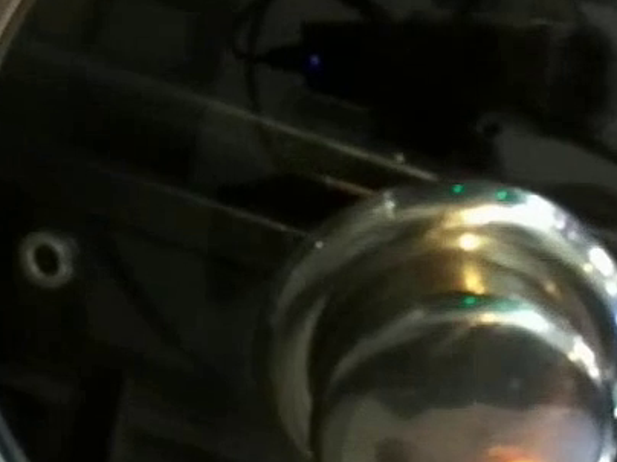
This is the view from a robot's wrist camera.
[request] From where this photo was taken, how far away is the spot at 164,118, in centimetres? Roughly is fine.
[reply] I'd estimate 21 cm.
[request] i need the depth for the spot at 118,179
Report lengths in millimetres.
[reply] Roughly 216 mm.
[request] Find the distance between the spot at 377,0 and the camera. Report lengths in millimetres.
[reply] Approximately 199 mm.
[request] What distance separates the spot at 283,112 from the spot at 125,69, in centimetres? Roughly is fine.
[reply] It comes to 3 cm.
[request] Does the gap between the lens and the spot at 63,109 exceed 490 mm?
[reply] No.
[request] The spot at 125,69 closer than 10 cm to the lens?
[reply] No.
